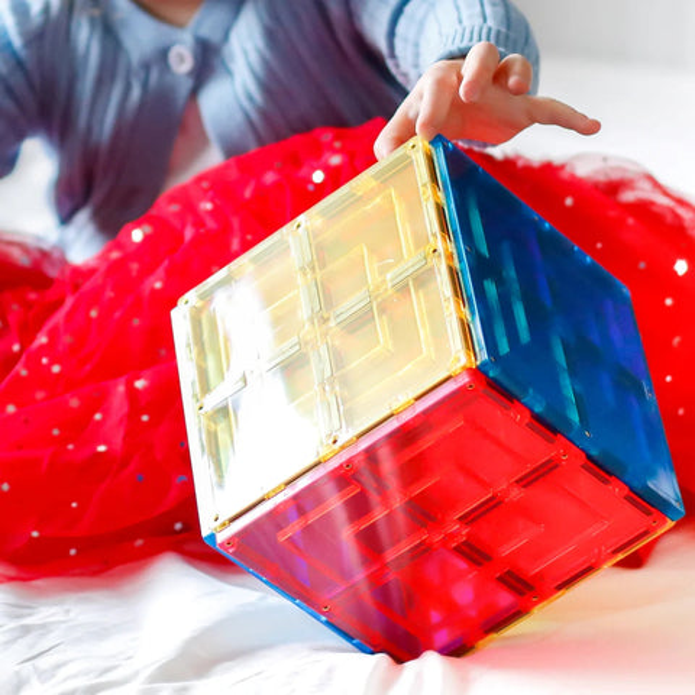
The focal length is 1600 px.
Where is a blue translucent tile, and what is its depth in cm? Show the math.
Pixel: (556, 329)
Edges: (435, 141), (678, 517)
Size in pixels = √((678 - 435)² + (517 - 141)²) = 448 px
True size ≈ 20.9 cm
Distance = focal length · true size / size in pixels = 1600 · 20.9 / 448 = 74.6 cm
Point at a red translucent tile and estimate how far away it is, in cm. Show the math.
Pixel: (443, 526)
Edges: (230, 556), (630, 491)
Size in pixels = √((630 - 230)² + (556 - 491)²) = 405 px
True size ≈ 18.8 cm
Distance = focal length · true size / size in pixels = 1600 · 18.8 / 405 = 74.3 cm
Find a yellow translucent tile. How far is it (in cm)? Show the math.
Pixel: (317, 333)
Edges: (196, 490), (436, 188)
Size in pixels = √((436 - 196)² + (490 - 188)²) = 386 px
True size ≈ 18.3 cm
Distance = focal length · true size / size in pixels = 1600 · 18.3 / 386 = 75.9 cm
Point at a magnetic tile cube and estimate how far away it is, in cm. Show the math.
Pixel: (420, 407)
Edges: (233, 264), (616, 559)
Size in pixels = √((616 - 233)² + (559 - 264)²) = 483 px
True size ≈ 22.5 cm
Distance = focal length · true size / size in pixels = 1600 · 22.5 / 483 = 74.5 cm
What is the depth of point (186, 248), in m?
0.974
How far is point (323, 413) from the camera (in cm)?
73.5
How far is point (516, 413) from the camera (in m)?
0.698
